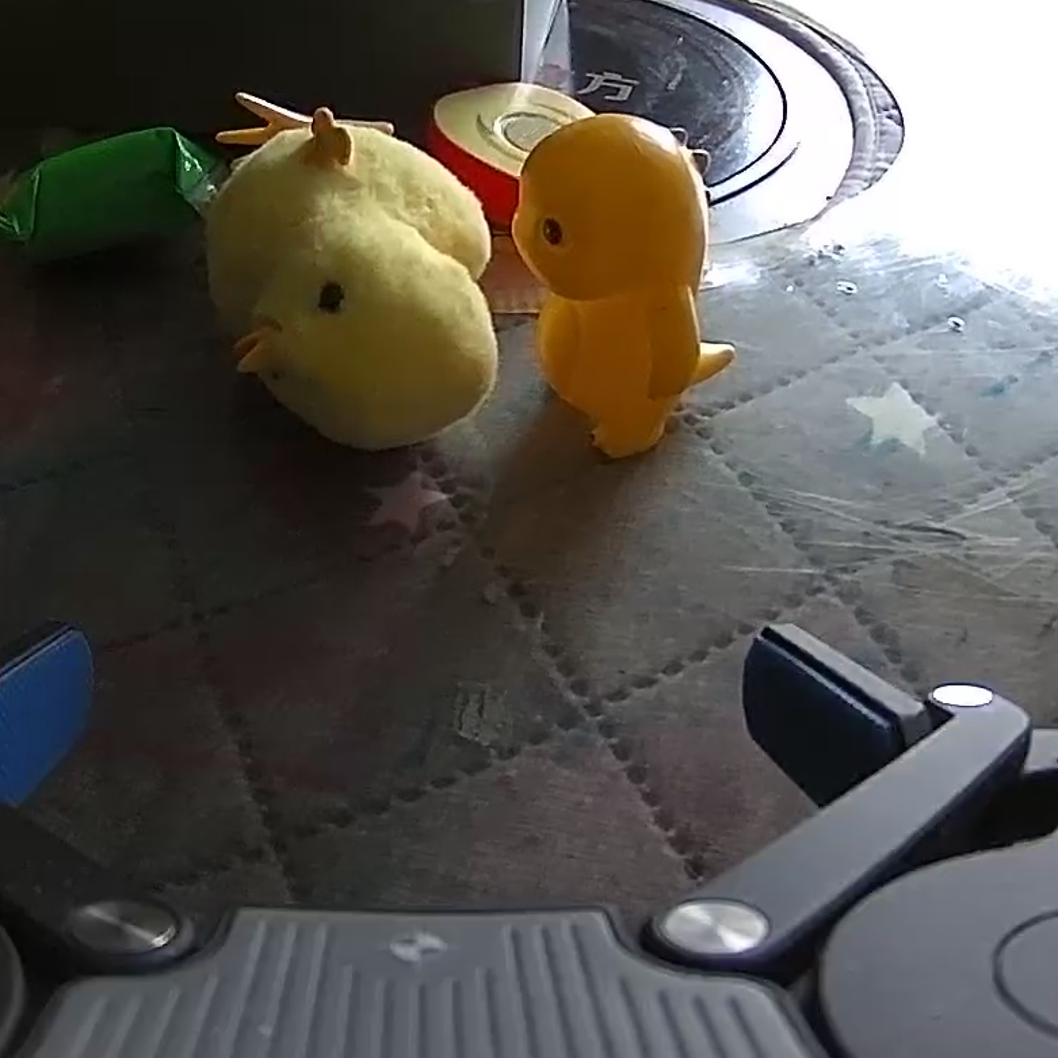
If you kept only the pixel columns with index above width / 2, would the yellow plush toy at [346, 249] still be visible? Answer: No.
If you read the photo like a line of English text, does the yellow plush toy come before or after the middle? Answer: Before.
